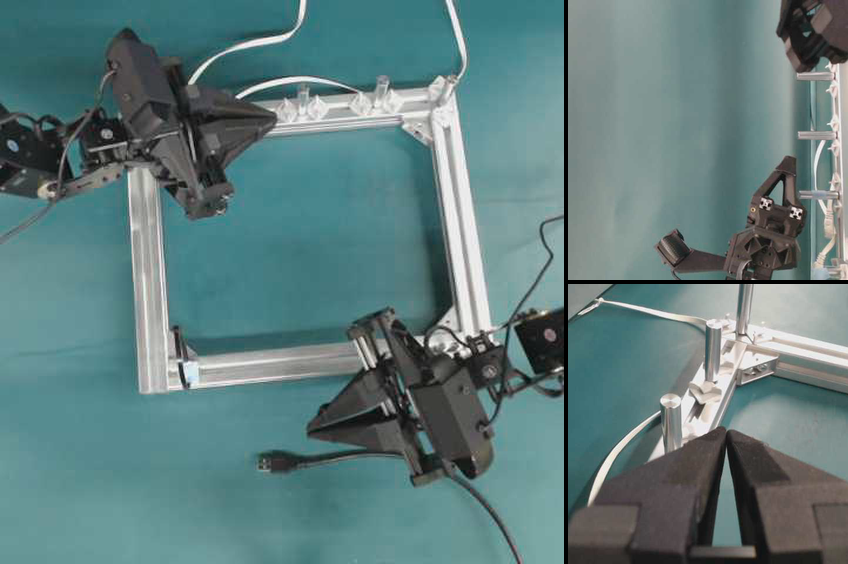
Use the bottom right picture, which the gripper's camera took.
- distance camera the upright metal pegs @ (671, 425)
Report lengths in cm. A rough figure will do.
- 22 cm, roughly.
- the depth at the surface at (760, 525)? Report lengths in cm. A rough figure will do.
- About 9 cm.
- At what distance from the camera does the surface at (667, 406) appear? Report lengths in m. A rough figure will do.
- About 0.21 m.
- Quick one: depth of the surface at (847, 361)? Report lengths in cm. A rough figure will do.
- The surface at (847, 361) sits about 32 cm away.
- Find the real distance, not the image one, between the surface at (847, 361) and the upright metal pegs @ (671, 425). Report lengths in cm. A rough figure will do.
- Best guess: 18 cm.
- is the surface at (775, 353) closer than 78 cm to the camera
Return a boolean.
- True
